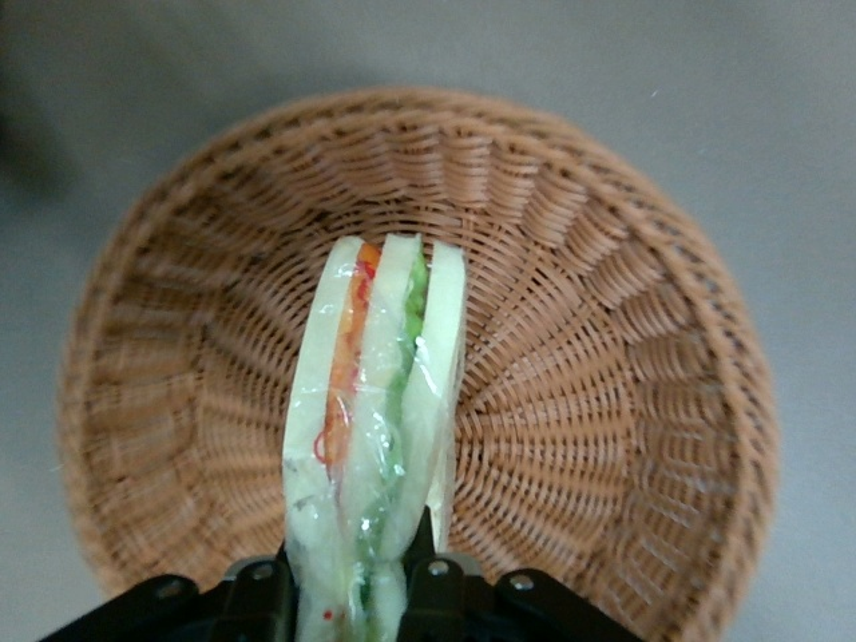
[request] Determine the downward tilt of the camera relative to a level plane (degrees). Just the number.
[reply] 81
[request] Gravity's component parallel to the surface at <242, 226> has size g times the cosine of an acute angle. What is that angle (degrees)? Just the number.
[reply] 28
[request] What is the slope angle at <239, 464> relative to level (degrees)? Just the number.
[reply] 2
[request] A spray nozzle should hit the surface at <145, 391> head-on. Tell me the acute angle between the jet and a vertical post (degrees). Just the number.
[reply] 58
